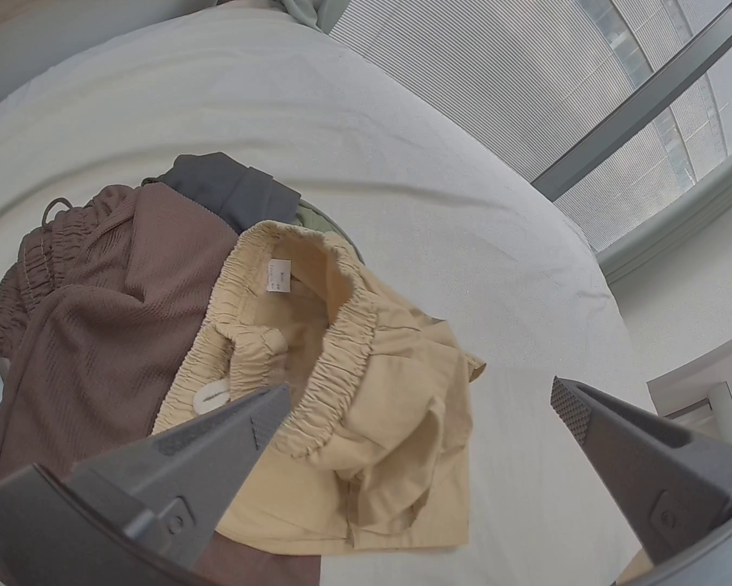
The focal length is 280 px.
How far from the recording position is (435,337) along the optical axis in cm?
29.3

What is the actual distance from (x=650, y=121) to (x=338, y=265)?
160.2cm

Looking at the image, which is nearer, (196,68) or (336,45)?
(196,68)

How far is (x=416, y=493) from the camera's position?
0.190m

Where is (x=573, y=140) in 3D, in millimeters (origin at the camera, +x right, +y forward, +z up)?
(1048, 1041, 760)

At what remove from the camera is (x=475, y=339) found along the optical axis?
40.8 cm

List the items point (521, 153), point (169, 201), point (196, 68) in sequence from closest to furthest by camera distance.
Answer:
1. point (169, 201)
2. point (196, 68)
3. point (521, 153)

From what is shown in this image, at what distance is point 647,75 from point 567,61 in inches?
19.11

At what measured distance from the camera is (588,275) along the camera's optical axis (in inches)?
36.83

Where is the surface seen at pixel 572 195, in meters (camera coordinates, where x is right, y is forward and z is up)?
(1.108, 1.190, 0.499)

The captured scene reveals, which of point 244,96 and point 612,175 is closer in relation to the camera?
point 244,96

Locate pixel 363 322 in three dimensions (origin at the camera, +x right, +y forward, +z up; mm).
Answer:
(-2, 178, -18)

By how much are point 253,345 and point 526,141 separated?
1475 mm

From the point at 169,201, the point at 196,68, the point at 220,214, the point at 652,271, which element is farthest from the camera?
the point at 652,271

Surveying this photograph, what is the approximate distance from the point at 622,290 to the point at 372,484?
2283 millimetres

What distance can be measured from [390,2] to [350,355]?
1182 mm

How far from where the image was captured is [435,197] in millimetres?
537

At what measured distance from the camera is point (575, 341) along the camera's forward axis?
0.586m

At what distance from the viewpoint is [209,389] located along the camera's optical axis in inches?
6.86

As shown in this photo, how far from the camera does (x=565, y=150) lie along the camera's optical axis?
3.599 feet

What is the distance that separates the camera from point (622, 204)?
1.162 meters

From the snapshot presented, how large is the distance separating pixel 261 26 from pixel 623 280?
2487 millimetres

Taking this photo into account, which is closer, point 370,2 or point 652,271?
point 370,2
